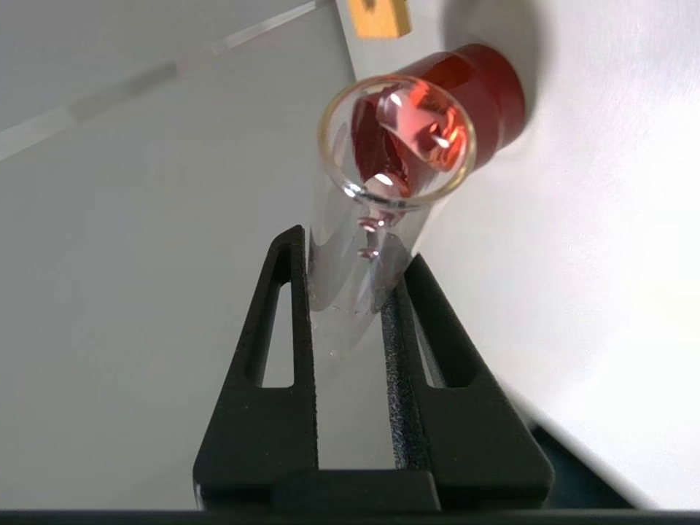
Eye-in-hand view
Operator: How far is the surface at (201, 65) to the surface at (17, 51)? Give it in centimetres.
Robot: 13.8
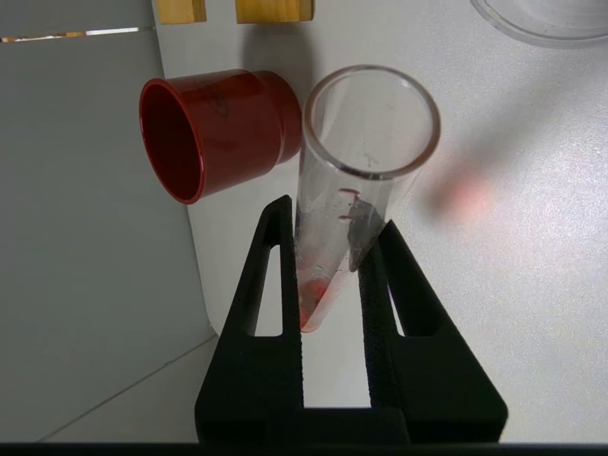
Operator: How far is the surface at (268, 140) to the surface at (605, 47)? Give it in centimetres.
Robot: 18.2
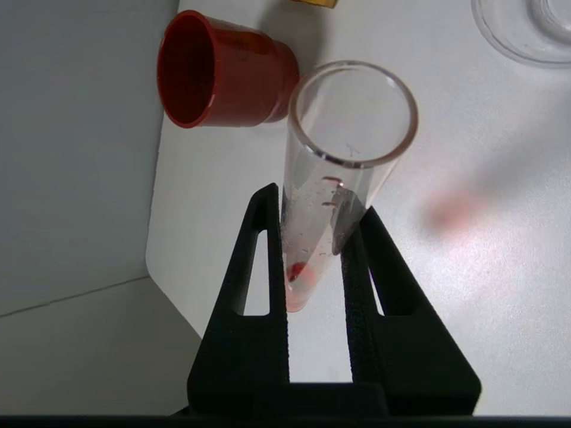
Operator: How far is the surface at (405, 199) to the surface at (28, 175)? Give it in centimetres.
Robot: 39.5
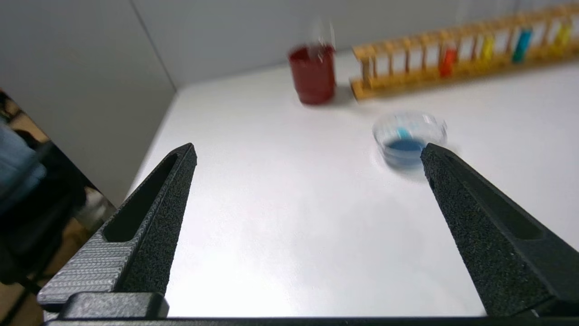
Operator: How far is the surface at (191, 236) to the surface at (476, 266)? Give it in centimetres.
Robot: 34.0
